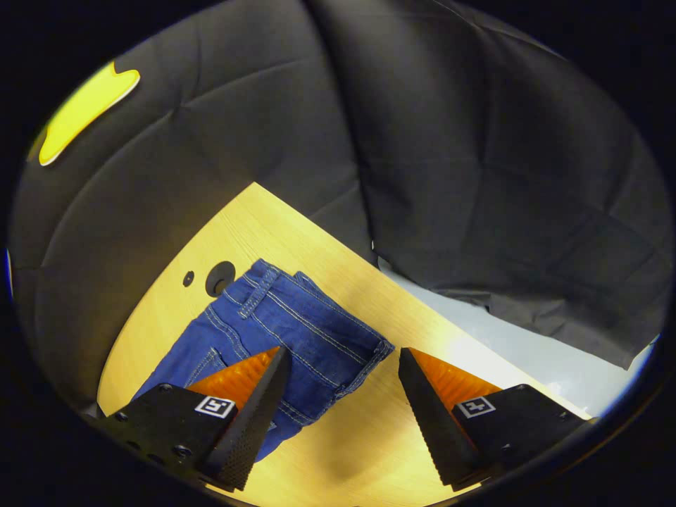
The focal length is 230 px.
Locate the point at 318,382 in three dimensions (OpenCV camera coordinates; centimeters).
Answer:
(-1.8, 13.8, 18.0)

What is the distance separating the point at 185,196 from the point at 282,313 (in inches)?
9.44

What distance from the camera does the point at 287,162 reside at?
37.2 centimetres

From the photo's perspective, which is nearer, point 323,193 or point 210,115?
point 210,115

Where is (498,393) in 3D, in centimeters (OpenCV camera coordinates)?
(6.8, 6.7, 5.8)

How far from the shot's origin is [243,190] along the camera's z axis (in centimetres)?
35.1

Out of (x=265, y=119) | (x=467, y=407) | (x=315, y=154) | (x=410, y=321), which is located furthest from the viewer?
(x=315, y=154)

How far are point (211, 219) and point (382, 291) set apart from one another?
31.9 centimetres

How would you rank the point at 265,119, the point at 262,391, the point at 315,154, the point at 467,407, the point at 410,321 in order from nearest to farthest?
1. the point at 467,407
2. the point at 262,391
3. the point at 410,321
4. the point at 265,119
5. the point at 315,154

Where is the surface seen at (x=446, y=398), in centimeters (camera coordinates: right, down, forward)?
(4.8, 7.3, 7.2)

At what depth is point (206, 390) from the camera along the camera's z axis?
7.5 centimetres

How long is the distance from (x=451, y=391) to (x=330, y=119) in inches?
18.17

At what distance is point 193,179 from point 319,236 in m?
0.211

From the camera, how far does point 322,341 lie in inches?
8.17

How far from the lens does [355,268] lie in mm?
247

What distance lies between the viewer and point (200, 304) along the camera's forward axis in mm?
285

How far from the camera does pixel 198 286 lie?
0.300 meters

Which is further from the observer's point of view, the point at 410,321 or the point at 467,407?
the point at 410,321

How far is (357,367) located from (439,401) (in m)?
0.126

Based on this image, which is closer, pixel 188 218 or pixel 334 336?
pixel 334 336

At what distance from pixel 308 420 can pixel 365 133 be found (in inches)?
20.54

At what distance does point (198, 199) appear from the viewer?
291 millimetres

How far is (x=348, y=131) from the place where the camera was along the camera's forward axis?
15.85 inches
